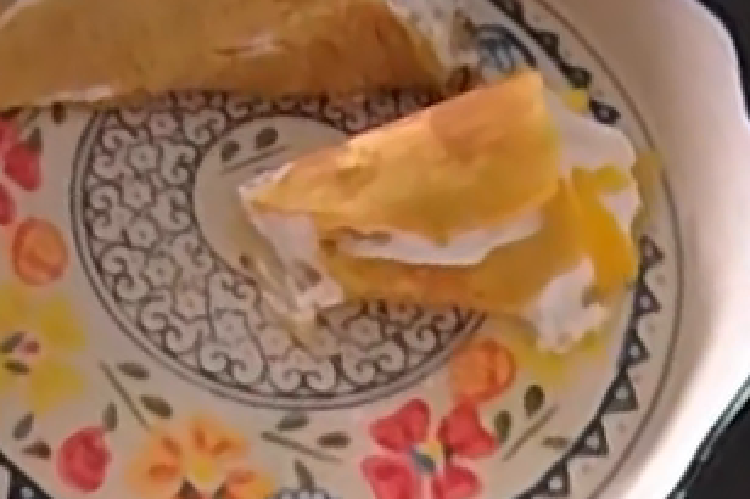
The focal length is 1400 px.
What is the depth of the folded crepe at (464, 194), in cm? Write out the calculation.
Edges: (240, 202), (642, 202)
True size: about 10.0 cm
Size in the image = 642 - 240 = 402 px
Depth = focal length * true size / size in the image = 1400 * 10.0 / 402 = 34.8 cm
